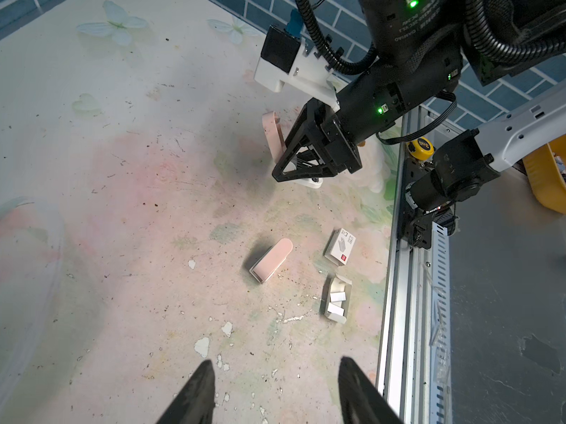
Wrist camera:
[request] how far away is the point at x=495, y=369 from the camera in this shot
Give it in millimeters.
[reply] 407mm
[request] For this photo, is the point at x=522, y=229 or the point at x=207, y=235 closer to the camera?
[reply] the point at x=207, y=235
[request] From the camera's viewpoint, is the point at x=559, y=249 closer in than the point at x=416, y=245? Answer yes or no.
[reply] no
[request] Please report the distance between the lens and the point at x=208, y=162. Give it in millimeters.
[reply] 395mm
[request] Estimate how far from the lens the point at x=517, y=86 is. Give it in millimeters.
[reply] 595mm
